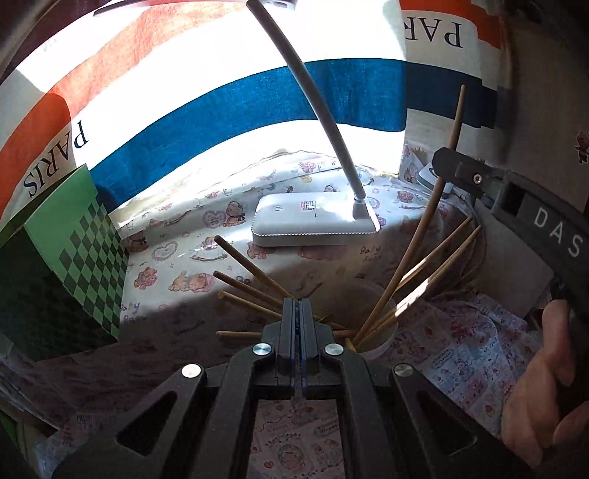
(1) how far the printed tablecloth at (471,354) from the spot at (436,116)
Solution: 33 cm
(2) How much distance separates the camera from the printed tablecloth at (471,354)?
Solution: 23 cm
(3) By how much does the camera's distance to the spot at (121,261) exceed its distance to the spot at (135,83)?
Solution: 6 cm
